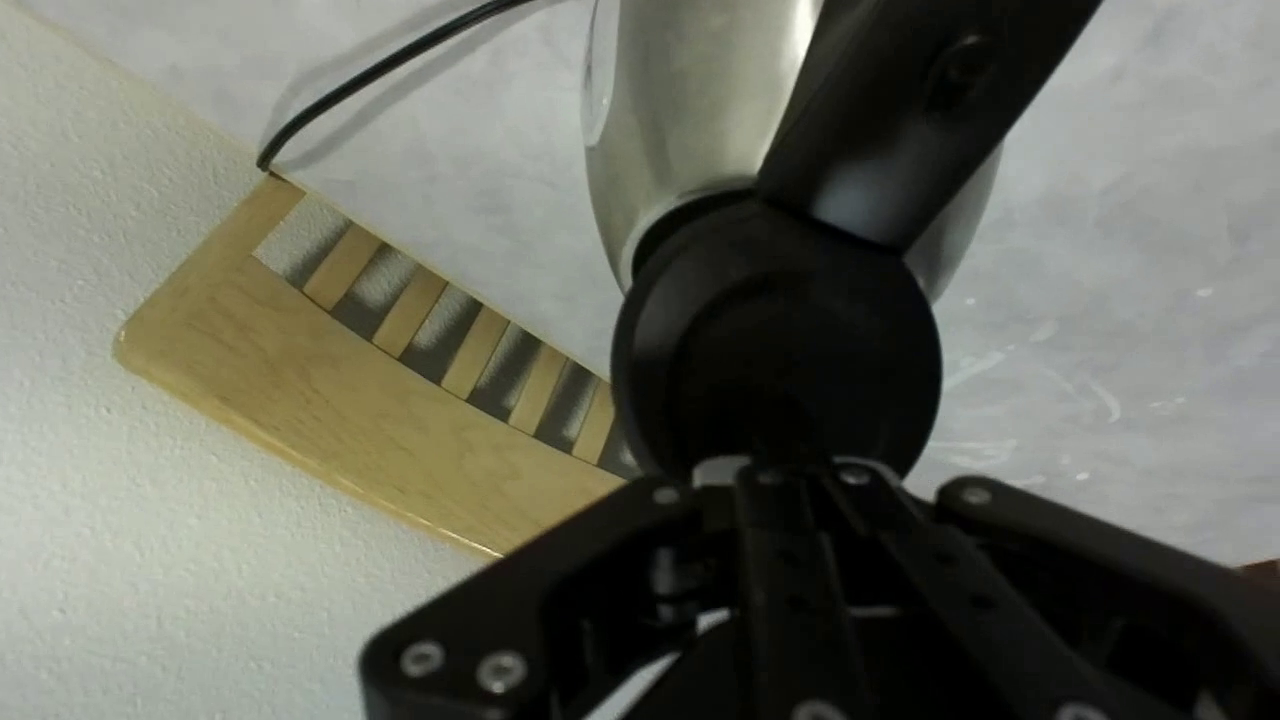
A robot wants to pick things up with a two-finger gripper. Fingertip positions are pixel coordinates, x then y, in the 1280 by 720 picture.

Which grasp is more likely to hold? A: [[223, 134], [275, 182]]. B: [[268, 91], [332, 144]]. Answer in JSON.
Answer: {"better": "B", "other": "slips"}

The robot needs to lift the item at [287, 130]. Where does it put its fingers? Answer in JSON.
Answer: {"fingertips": [[287, 94], [326, 131]]}

